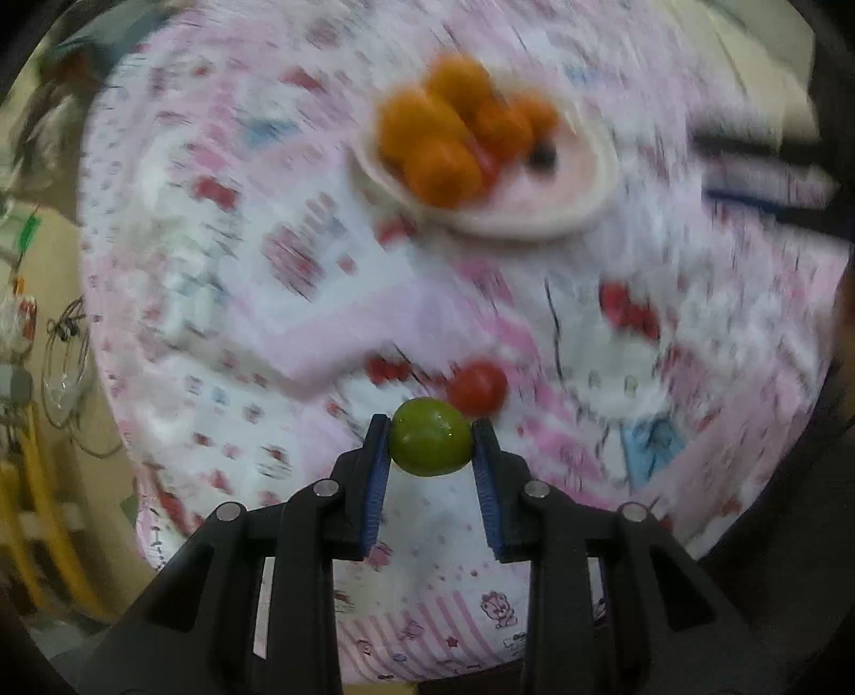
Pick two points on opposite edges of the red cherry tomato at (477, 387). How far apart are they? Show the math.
Real size ≈ 2.9 cm
Edges: (458, 371), (501, 407)
Apparent size = √((501 - 458)² + (407 - 371)²) = 56 px
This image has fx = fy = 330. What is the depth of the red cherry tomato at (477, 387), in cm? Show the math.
Distance from the camera = focal length × real size / apparent size = 330 × 2.9 / 56 = 17.1 cm
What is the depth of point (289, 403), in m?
0.16
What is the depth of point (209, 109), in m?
0.21
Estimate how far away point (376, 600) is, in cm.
13.1
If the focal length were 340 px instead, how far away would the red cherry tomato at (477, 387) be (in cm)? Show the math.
Distance from the camera = focal length × real size / apparent size = 340 × 2.9 / 56 = 17.6 cm
